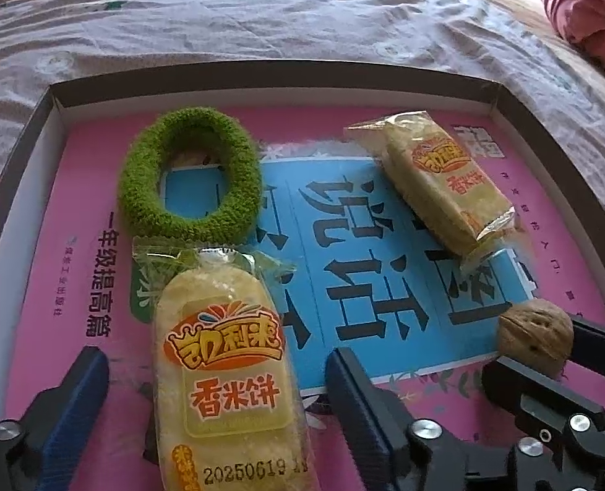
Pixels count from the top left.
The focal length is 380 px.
Estimate depth: the spot at (x=245, y=478).
A) 5.1 cm
B) 8.2 cm
B
Okay, the spot at (x=382, y=100) versus the spot at (x=452, y=25): which one's closer to the camera?
A) the spot at (x=382, y=100)
B) the spot at (x=452, y=25)
A
Give the depth of the spot at (x=548, y=265) relative to the camera.
A) 32.6 cm
B) 17.7 cm
B
Where along the depth axis is the spot at (x=112, y=135), counting from the camera?
A) 10.7 cm
B) 6.3 cm
C) 18.5 cm
C
depth of the spot at (x=403, y=85)
A) 49.2 cm
B) 22.8 cm
C) 10.6 cm
D) 4.9 cm
B
Now find how far the spot at (x=452, y=25) is from the spot at (x=382, y=100).
A) 25.6 cm
B) 5.4 cm
C) 2.5 cm
D) 11.8 cm
A
Report the depth value at the spot at (x=280, y=73).
A) 20.8 cm
B) 39.8 cm
A
